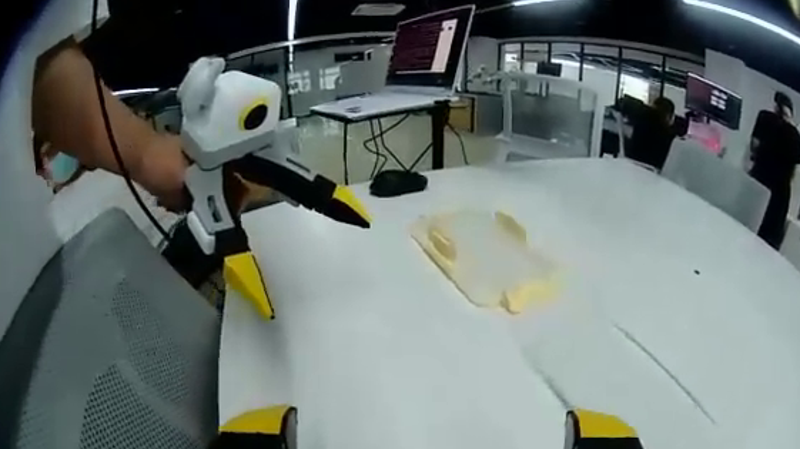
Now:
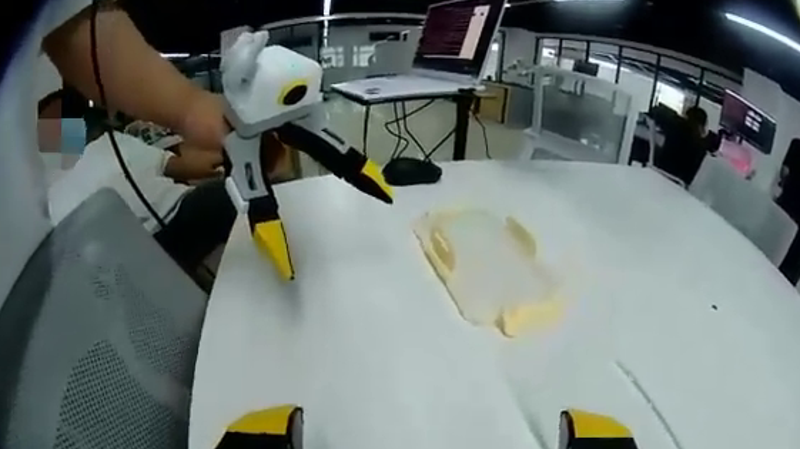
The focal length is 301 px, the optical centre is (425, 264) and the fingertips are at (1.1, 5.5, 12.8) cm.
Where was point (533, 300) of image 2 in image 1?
[533, 281]
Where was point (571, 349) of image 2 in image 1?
[572, 319]
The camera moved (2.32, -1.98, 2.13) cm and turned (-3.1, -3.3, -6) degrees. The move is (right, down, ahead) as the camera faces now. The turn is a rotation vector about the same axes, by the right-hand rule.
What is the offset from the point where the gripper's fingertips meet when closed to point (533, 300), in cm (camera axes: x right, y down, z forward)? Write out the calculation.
In image 1: (533, 281)
Lens distortion: small
With the camera's turn undone = (533, 281) rotated by (3.1, 3.3, 6) degrees = (551, 277)
Disparity in y = 277 − 300 = -23 px
Pixels from centre = 277 − 264 = 13 px
Depth = (focal length × move down − pixels from centre × move ahead) / disparity = (301 × (-1.98) − 13 × 2.13) / (-23) = (-595.98 − 27.69) / (-23) = -623.67 / (-23) = 27.1 cm
Right of the camera ≈ 10.2 cm
Down from the camera ≈ 3.4 cm
Offset = (right, down, depth) − fingertips = (10.2, 3.4, 27.1) − (1.1, 5.5, 12.8) = (9.1, -2.1, 14.3) cm
Between the fingers? no
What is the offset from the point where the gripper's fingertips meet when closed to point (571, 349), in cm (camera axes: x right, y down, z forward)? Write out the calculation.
In image 1: (572, 319)
Lens distortion: too large to triangulate
Depth by eye ≈ 22.8 cm
Right of the camera ≈ 12.4 cm
Down from the camera ≈ 7.3 cm
Offset = (right, down, depth) − fingertips = (12.4, 7.3, 22.8) − (1.1, 5.5, 12.8) = (11.3, 1.8, 10.0) cm
Between the fingers? no
